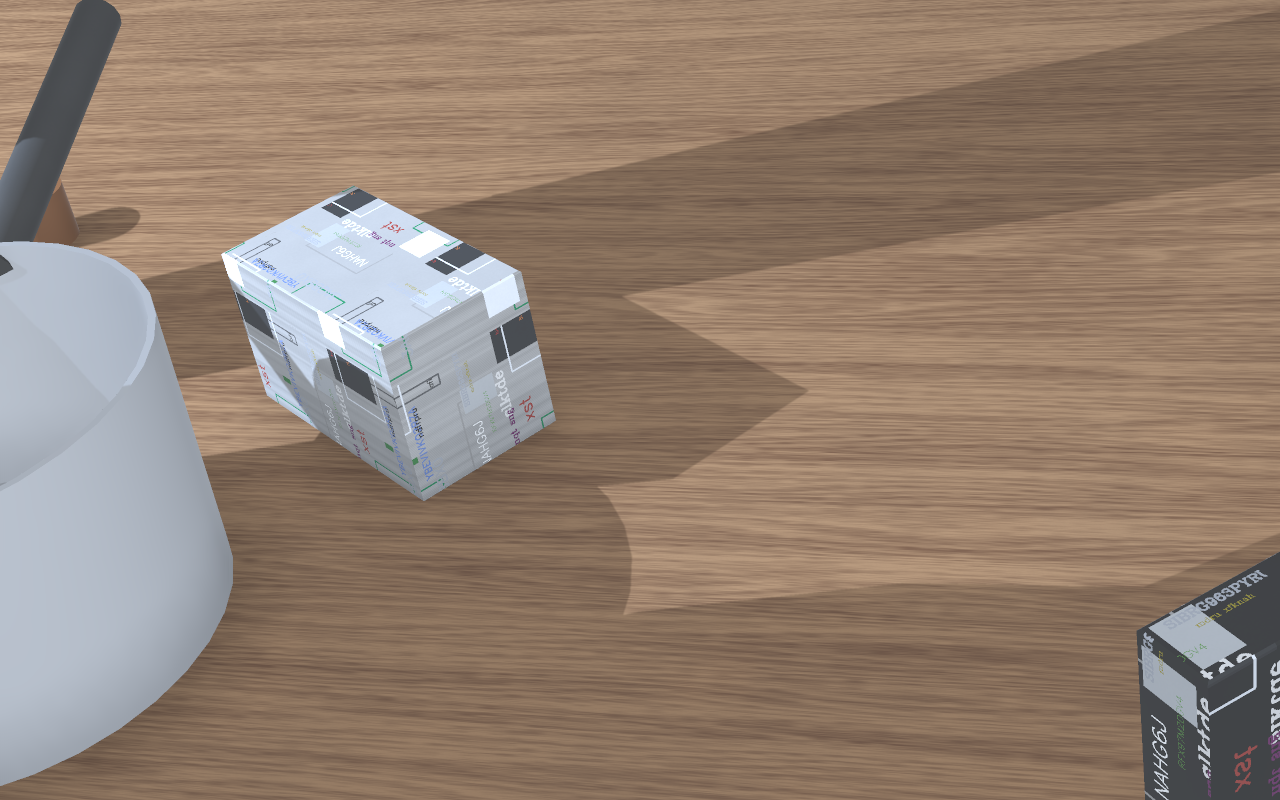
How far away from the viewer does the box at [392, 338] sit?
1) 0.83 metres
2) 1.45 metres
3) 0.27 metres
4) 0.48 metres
1
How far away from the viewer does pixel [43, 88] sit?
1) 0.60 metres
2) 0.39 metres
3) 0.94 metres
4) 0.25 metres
3
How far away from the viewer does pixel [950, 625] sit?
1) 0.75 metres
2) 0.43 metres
1
